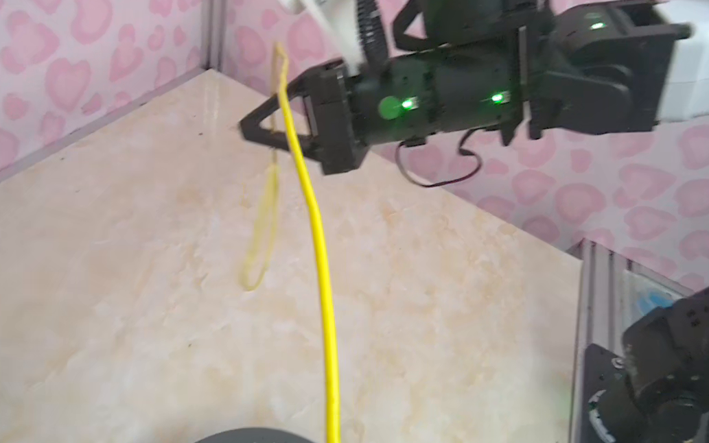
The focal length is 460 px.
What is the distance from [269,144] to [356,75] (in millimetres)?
91

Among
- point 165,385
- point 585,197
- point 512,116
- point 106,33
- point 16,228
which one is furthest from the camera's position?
point 585,197

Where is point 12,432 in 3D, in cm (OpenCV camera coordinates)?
(-28.5, 16.4, 37.0)

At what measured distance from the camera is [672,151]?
672mm

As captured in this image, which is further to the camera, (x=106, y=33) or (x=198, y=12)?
(x=198, y=12)

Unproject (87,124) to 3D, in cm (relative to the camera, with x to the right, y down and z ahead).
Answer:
(-39.7, -13.4, 66.6)

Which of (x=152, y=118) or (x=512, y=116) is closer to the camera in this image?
(x=512, y=116)

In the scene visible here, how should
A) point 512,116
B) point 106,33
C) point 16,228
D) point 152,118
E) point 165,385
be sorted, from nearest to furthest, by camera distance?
point 512,116
point 165,385
point 16,228
point 106,33
point 152,118

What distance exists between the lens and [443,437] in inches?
18.63

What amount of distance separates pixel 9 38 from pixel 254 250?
363 mm

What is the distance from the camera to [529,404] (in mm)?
529

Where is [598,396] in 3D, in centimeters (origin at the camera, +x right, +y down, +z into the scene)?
(27.5, 18.6, 53.7)

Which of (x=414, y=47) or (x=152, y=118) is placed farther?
(x=152, y=118)

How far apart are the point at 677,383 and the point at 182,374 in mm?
453

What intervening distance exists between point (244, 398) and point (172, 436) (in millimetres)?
70

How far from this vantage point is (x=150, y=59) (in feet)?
2.433

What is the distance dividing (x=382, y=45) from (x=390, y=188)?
43.2 centimetres

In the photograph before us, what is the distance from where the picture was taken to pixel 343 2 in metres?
0.318

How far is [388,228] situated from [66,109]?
47.8 centimetres

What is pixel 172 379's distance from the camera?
437 mm

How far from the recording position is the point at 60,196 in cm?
54.8

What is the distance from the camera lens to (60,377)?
1.344 feet

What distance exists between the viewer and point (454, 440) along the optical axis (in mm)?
475
